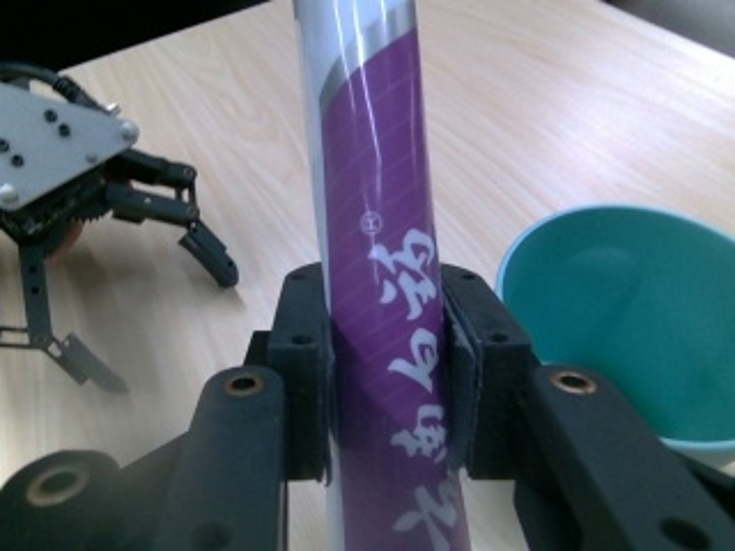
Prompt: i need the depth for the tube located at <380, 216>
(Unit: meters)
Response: 0.084 meters

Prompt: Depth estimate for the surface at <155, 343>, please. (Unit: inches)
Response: 10.7 inches

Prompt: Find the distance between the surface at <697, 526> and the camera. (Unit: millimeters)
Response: 48 millimeters

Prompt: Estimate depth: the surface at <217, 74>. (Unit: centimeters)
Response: 45.8 centimeters

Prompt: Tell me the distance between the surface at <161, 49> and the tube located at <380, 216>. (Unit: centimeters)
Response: 51.6 centimeters

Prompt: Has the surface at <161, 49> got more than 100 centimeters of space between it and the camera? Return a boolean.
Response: False

